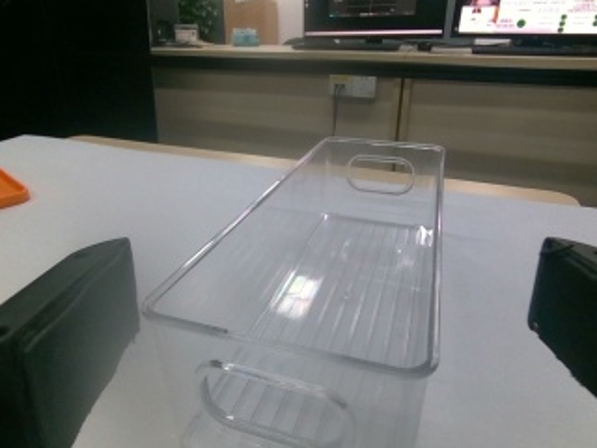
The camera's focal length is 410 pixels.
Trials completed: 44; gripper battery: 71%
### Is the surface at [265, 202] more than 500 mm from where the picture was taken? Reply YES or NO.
NO

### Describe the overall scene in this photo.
A clear, empty container with oval handle openings sits on a pale table between two dark gripper fingers. Part of an orange object shows at the left edge. Behind the table is a desk with two screens and a plant, and a wall outlet is visible below the desktop.

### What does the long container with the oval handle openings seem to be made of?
Clear plastic

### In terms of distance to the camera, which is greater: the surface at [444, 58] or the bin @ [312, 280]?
surface at [444, 58]

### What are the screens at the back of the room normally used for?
They are normally used for displaying images and information from a computer.

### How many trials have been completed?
44 trials have been completed.

